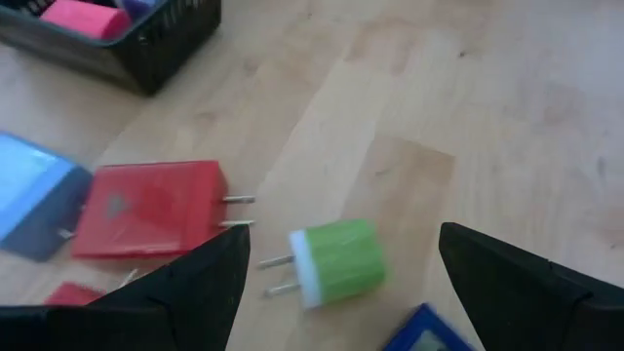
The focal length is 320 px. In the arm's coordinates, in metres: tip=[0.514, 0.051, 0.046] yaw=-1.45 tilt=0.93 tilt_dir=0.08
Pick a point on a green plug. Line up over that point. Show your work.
Green plug: pixel (336, 262)
Where the gripper would land: (336, 259)
Offset right in the picture ≈ 0.000 m
Offset up in the picture ≈ -0.001 m
Picture right, in the arm's axes = (cos(yaw), sin(yaw)) = (cos(-1.45), sin(-1.45)) = (0.121, -0.993)
Picture up, in the arm's axes = (-sin(yaw), cos(yaw)) = (0.993, 0.121)
Move = offset right × picture right + offset up × picture up = 0.000 × (0.121, -0.993) + (-0.001) × (0.993, 0.121) = (-0.001, 0.000) m
Target = tip + move = (0.514, 0.051) + (-0.001, 0.000) = (0.513, 0.051) m
Length of the move = √((-0.001)² + 0.000²) = 0.001 m
Lined up before the move (within 0.02 m)? 0.001 < 0.02, so yes
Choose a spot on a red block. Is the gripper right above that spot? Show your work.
Red block: pixel (149, 209)
Where the gripper would land: (336, 259)
Offset right in the picture ≈ -0.080 m
Offset up in the picture ≈ 0.019 m
Picture right, in the arm's axes = (cos(yaw), sin(yaw)) = (cos(-1.45), sin(-1.45)) = (0.121, -0.993)
Picture up, in the arm's axes = (-sin(yaw), cos(yaw)) = (0.993, 0.121)
Move = offset right × picture right + offset up × picture up = -0.080 × (0.121, -0.993) + 0.019 × (0.993, 0.121) = (0.009, 0.082) m
Target = tip + move = (0.514, 0.051) + (0.009, 0.082) = (0.523, 0.133) m
Length of the move = √(0.009² + 0.082²) = 0.082 m
Lined up (within 0.02 m)? 0.082 ≥ 0.02, so no
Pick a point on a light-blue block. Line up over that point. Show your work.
Light-blue block: pixel (31, 199)
Where the gripper would land: (336, 259)
Offset right in the picture ≈ -0.134 m
Offset up in the picture ≈ 0.023 m
Picture right, in the arm's axes = (cos(yaw), sin(yaw)) = (cos(-1.45), sin(-1.45)) = (0.121, -0.993)
Picture up, in the arm's axes = (-sin(yaw), cos(yaw)) = (0.993, 0.121)
Move = offset right × picture right + offset up × picture up = -0.134 × (0.121, -0.993) + 0.023 × (0.993, 0.121) = (0.007, 0.136) m
Target = tip + move = (0.514, 0.051) + (0.007, 0.136) = (0.521, 0.187) m
Length of the move = √(0.007² + 0.136²) = 0.136 m
Lined up before the move (within 0.02 m)? 0.136 ≥ 0.02, so no
